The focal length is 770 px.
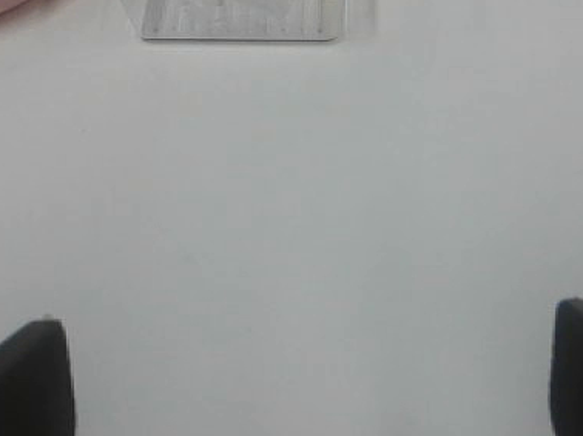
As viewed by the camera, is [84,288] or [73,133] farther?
[73,133]

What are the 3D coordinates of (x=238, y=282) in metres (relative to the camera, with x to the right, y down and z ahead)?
(-0.025, 0.030, 0.363)

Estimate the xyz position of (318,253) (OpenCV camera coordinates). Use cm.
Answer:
(1.3, 1.7, 36.9)

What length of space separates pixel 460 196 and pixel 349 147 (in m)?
0.062

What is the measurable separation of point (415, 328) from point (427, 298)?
0.016 meters

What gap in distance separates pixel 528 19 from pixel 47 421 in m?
0.401

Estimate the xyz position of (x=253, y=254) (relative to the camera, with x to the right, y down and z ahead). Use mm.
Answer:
(-18, 18, 370)

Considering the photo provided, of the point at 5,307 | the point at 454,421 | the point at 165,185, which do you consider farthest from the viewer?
the point at 165,185

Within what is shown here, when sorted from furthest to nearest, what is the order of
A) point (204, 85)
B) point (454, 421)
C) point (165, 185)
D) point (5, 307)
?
point (204, 85), point (165, 185), point (5, 307), point (454, 421)

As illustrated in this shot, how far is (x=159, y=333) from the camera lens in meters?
0.352

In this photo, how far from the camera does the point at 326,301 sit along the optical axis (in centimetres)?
35.7

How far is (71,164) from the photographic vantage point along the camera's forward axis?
0.402 meters

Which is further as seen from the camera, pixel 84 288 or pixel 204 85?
pixel 204 85

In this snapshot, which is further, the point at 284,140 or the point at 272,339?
the point at 284,140

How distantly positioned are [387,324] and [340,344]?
0.024 m

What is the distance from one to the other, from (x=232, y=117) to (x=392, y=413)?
0.176 m

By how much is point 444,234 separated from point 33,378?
28.8 centimetres

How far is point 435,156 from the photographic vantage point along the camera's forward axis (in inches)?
15.56

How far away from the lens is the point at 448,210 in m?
0.379

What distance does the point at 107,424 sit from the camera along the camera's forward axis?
0.333 m

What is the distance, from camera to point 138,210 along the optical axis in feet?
1.265

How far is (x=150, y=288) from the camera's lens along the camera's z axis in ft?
1.192

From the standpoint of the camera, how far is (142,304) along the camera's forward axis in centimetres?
35.9
